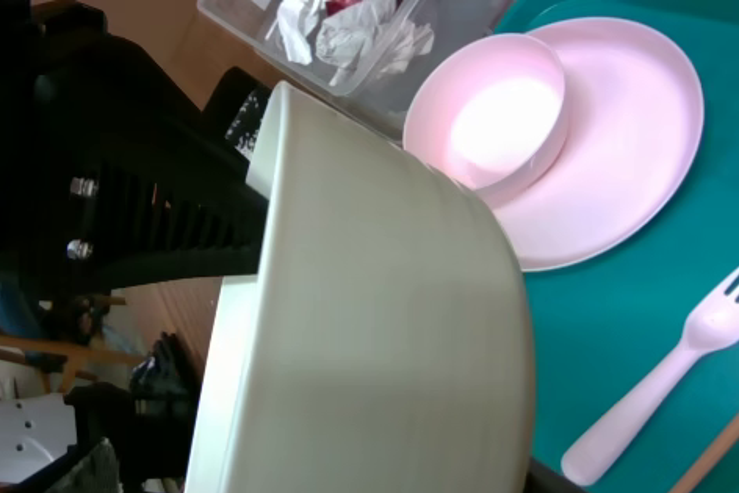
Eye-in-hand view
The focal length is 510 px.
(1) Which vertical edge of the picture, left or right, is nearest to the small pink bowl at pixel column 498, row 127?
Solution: right
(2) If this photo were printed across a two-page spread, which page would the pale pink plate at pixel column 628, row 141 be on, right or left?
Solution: right
